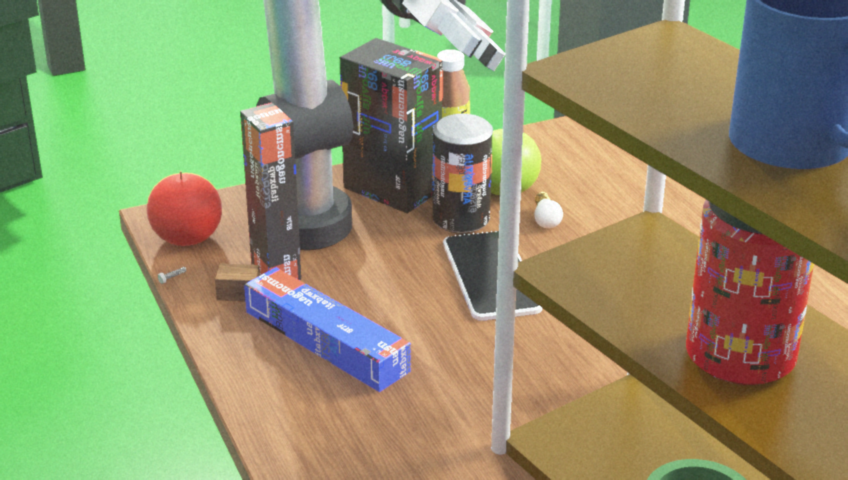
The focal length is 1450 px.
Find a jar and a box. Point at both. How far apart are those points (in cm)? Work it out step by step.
Jar: pixel (745, 302), depth ≈ 104.3 cm
Box: pixel (328, 329), depth ≈ 142.5 cm
Offset in the image plane ≈ 32.8 cm
Depth offset = 142.5 − 104.3 = 38.2 cm
Straight-line distance = √(offset in the image plane² + depth offset²) = √(32.8² + 38.2²) = 50.3 cm
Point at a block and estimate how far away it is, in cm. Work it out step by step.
Position in the image: (234, 280)
Opposite edges: (236, 300), (237, 264)
Size in the image = √((237 − 236)² + (300 − 264)²) = 36 px
Actual size ≈ 3.8 cm
Distance = focal length × actual size / size in the image = 1450 × 3.8 / 36 = 153.1 cm
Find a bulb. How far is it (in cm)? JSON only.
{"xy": [547, 211], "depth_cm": 163.0}
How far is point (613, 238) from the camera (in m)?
1.260
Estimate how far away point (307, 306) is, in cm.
145.7
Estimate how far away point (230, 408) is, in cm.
137.9
